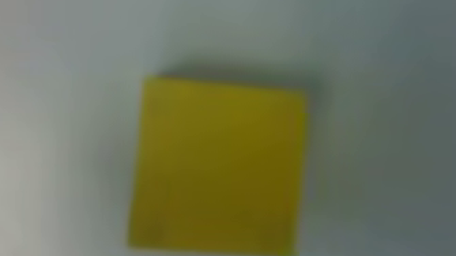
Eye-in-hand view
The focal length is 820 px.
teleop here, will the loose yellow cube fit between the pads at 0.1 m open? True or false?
True.
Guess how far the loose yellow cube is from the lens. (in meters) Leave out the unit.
0.186
